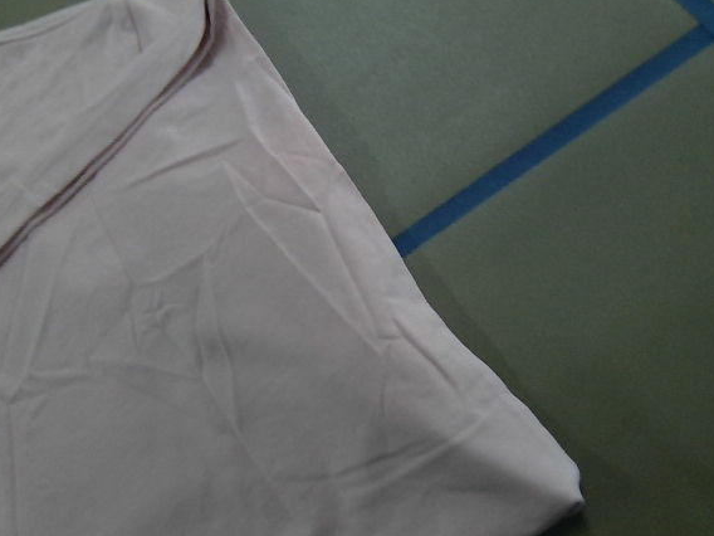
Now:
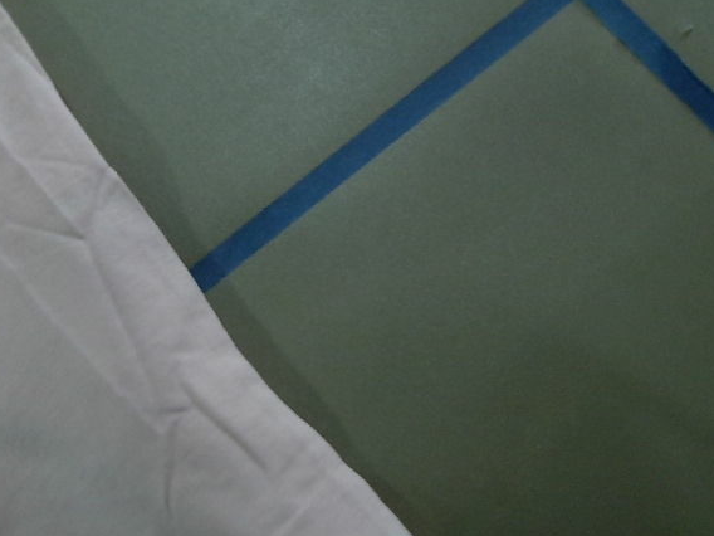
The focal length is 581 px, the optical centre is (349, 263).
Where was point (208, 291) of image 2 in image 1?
[405, 257]
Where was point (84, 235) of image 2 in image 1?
[321, 209]
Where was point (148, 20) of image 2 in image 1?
[367, 53]
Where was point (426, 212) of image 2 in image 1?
[583, 204]
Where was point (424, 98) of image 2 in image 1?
[585, 117]
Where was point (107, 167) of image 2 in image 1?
[335, 162]
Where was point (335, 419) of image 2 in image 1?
[502, 357]
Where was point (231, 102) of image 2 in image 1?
[429, 116]
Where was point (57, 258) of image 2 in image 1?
[295, 227]
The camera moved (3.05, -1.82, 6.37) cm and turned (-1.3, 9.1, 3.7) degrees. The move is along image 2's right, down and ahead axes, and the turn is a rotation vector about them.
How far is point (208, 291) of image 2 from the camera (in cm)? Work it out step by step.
In image 1: (405, 257)
Lens distortion: small
Without the rotation = (405, 257) rotated by (1.3, -9.1, -3.7) degrees = (312, 243)
Shift in x = 312 − 208 = 104 px
Pixels from centre = 312 − 349 = -37 px
Depth = (focal length × move right − pixels from centre × move ahead) ÷ shift = (581 × 3.05 − (-37) × 6.37) ÷ 104 = (1772.05 − (-235.69)) ÷ 104 = 2007.74 ÷ 104 = 19.3 cm
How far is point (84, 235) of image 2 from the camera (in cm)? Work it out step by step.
In image 1: (321, 209)
Lens distortion: small
Without the rotation = (321, 209) rotated by (1.3, -9.1, -3.7) degrees = (223, 199)
Shift in x = 223 − 84 = 139 px
Pixels from centre = 223 − 349 = -126 px
Depth = (focal length × move right − pixels from centre × move ahead) ÷ shift = (581 × 3.05 − (-126) × 6.37) ÷ 139 = (1772.05 − (-802.62)) ÷ 139 = 2574.67 ÷ 139 = 18.5 cm
